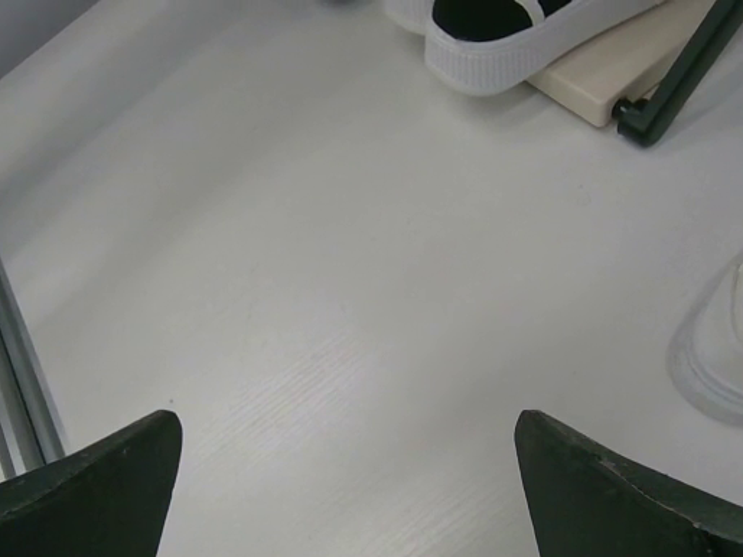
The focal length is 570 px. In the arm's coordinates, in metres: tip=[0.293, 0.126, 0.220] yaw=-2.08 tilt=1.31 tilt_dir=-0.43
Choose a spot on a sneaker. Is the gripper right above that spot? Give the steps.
Sneaker: at (486, 44)
Going straight down, the gripper lands at: (446, 528)
Error right in the image ~ 0.055 m
Error up in the image ~ 0.287 m
Image right, in the arm's axes = (cos(yaw), sin(yaw)) = (cos(-2.08), sin(-2.08)) = (-0.487, -0.873)
Image up, in the arm's axes = (-sin(yaw), cos(yaw)) = (0.873, -0.487)
Move = error right * image right + error up * image up = 0.055 * (-0.487, -0.873) + 0.287 * (0.873, -0.487) = (0.224, -0.188) m
New position = tip + move = (0.293, 0.126) + (0.224, -0.188) = (0.517, -0.062) m
Length of the move = sqrt(0.224**2 + (-0.188)**2) = 0.292 m
Lined up (within 0.02 m)? 0.292 >= 0.02, so no
